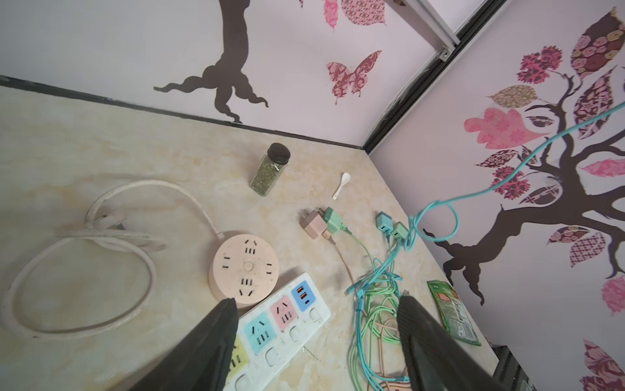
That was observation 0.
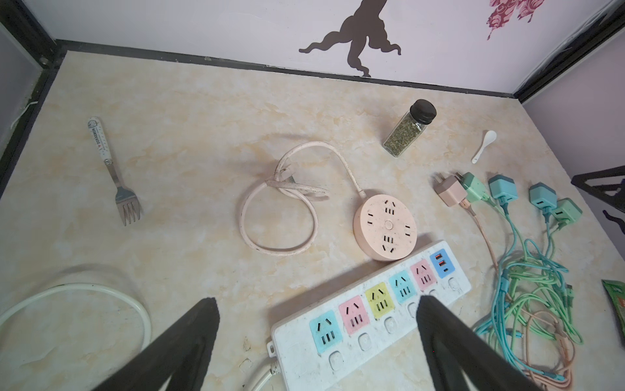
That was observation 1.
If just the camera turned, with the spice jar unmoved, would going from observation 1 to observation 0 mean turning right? yes
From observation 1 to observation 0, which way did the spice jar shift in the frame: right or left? left
